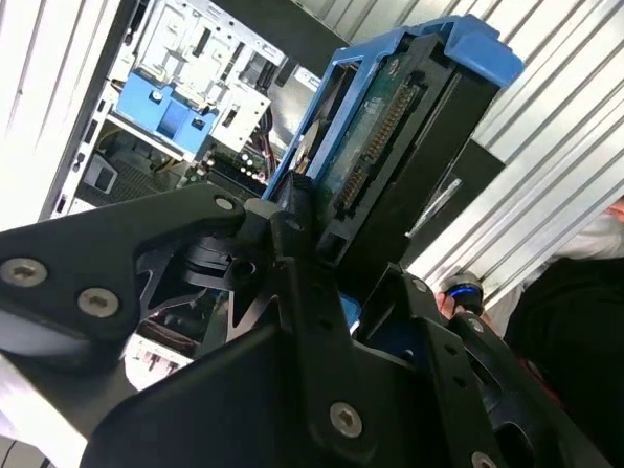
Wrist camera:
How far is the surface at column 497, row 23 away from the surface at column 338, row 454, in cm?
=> Approx. 56.0 cm.
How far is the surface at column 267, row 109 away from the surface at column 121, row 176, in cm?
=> Approx. 21.5 cm.
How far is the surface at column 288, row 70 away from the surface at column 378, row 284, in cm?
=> Approx. 28.3 cm.
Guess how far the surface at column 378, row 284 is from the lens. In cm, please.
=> Approx. 12.7 cm.
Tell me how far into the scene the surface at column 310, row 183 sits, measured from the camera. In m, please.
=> Approx. 0.152 m.
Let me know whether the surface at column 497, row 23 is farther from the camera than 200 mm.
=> Yes.
